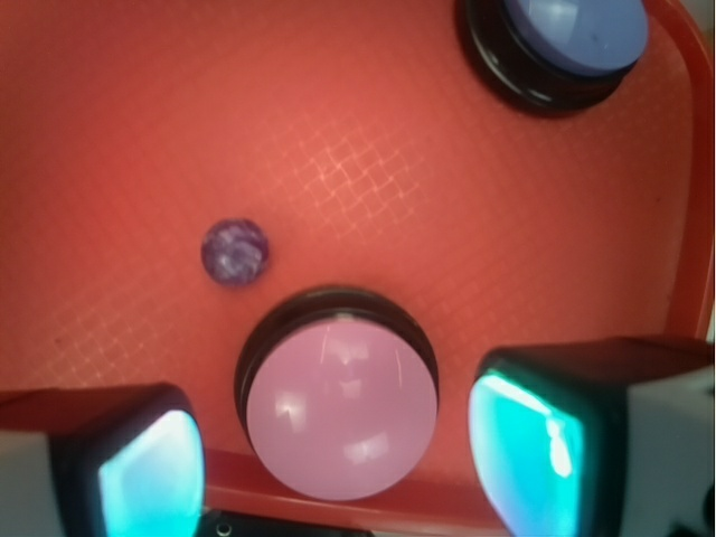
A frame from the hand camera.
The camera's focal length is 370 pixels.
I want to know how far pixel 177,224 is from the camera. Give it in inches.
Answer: 6.1
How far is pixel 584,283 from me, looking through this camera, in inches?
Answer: 6.8
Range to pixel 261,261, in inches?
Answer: 5.5
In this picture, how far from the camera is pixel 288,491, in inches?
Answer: 6.2
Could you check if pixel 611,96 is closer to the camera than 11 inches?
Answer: Yes
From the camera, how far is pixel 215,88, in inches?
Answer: 6.0
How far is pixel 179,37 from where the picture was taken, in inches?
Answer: 5.9
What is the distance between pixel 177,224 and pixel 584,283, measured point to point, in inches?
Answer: 7.5
